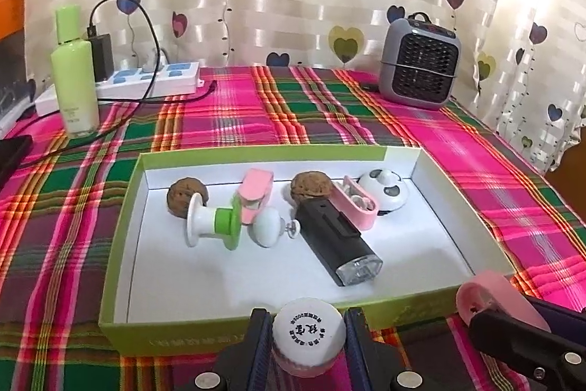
**If an object sitting exactly at the photo's centre swapped places with the power strip, which way would the power strip move, right or left?**
Right

**Would the white cap at (308,342) have to move rightward in the image to sit directly above or below the power strip?**
No

**The shallow green box at (200,336) would fall on which page of a book spread, right or left, if the image is printed as-is?**
Left

**To reach the white panda-faced gadget from the image centre, should the gripper move towards or away from the image's right edge?**
Towards

**Does the white cap at (308,342) fail to be nearer the camera than the green bottle at (73,77)?**
No

